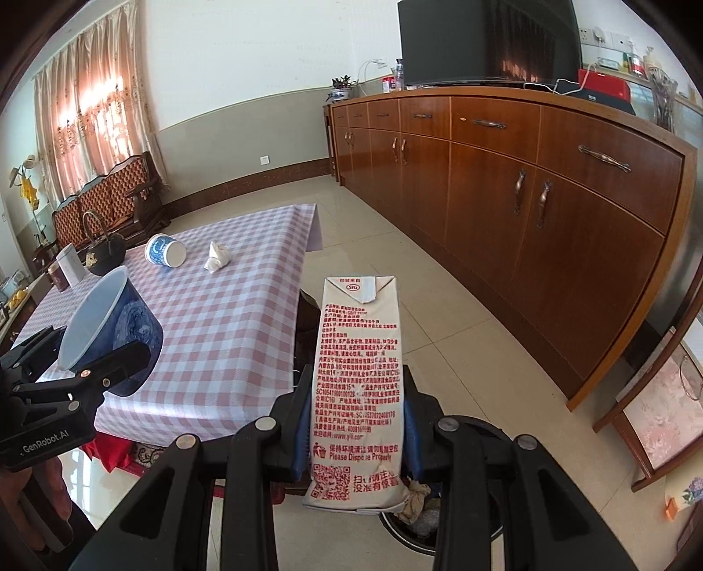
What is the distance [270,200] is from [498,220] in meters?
1.989

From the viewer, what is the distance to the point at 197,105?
1.735m

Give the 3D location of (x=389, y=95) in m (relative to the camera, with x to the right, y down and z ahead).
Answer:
(0.167, -0.984, 0.996)

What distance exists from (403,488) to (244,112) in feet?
9.441

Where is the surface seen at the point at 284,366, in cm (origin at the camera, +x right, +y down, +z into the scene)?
(-7.8, 7.1, 28.7)

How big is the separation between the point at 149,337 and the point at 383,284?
150mm

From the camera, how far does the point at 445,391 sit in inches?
27.57

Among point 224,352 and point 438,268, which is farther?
point 438,268

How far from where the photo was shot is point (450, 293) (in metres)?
1.018

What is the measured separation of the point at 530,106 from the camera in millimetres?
429

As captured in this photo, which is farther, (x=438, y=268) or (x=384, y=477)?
(x=438, y=268)

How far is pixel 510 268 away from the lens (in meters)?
0.738

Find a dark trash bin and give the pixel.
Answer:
(492, 505)

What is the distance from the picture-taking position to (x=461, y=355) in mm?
787

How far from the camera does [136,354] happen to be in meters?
0.112

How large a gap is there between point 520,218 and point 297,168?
2.452 meters

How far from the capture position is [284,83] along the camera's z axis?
1.900 metres

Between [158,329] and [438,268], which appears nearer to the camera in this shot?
[158,329]
